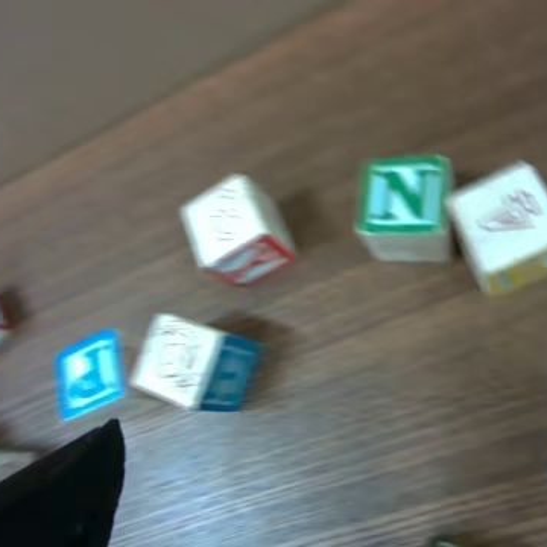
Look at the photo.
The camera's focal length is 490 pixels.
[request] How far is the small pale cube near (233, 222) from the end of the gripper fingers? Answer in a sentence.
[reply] The gap between the jaw tips and the small pale cube near (233, 222) is about 11.8cm.
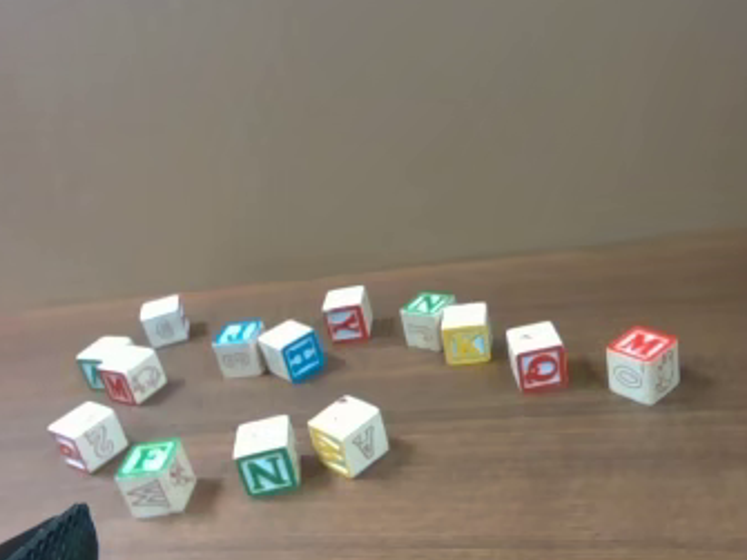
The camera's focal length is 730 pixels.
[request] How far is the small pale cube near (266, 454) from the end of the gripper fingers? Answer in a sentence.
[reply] The gap between the jaw tips and the small pale cube near (266, 454) is about 31.2cm.
